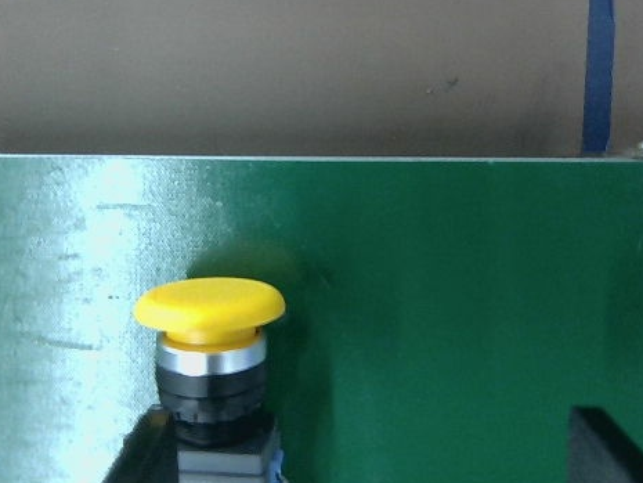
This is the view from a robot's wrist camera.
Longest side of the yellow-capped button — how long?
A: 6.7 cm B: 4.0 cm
B

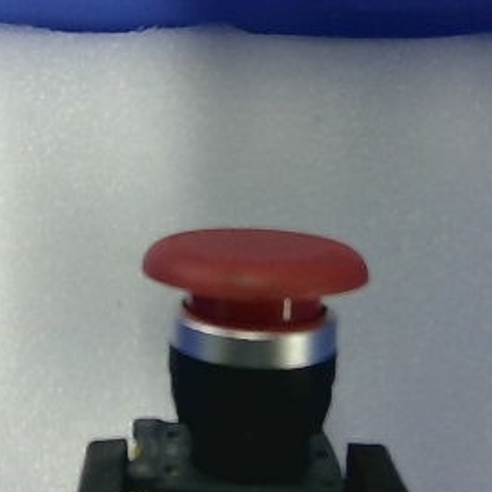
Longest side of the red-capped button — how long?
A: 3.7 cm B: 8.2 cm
A

